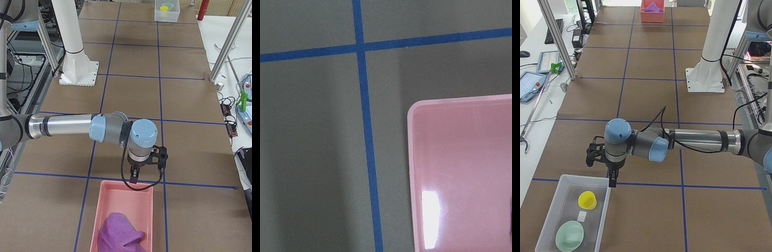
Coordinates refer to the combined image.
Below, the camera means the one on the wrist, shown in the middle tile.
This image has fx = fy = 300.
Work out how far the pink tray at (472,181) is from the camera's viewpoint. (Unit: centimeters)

around 37.5 centimeters

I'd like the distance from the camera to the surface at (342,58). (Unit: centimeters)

around 36.8 centimeters

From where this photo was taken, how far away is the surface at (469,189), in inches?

around 14.8 inches

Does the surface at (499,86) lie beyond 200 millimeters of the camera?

yes

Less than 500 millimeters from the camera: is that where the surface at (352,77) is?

yes

